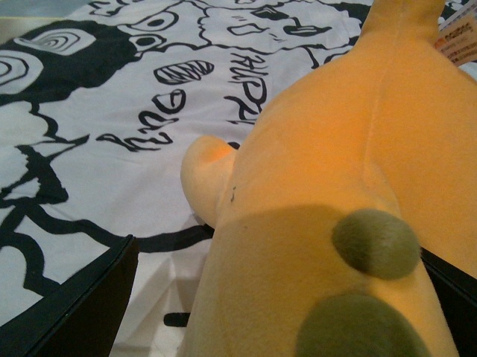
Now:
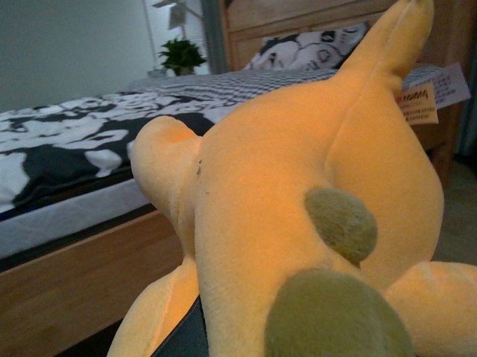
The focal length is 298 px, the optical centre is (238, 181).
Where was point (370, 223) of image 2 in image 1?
on the gripper
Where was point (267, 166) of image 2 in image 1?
moved
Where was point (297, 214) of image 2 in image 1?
moved
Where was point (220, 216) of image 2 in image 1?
moved
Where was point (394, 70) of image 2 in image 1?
moved
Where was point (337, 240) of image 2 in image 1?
on the gripper
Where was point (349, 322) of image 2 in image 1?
on the gripper
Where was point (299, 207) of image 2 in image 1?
moved
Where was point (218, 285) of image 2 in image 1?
moved
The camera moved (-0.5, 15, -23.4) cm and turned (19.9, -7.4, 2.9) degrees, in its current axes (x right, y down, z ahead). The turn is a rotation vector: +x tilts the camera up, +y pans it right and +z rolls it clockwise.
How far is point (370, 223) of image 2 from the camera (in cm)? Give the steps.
Match in image 1: it moves with the camera, so can't triangulate
Estimated depth ≈ 7.0 cm
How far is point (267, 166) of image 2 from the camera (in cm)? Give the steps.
Match in image 1: it moved, so can't triangulate
Estimated depth ≈ 8.1 cm
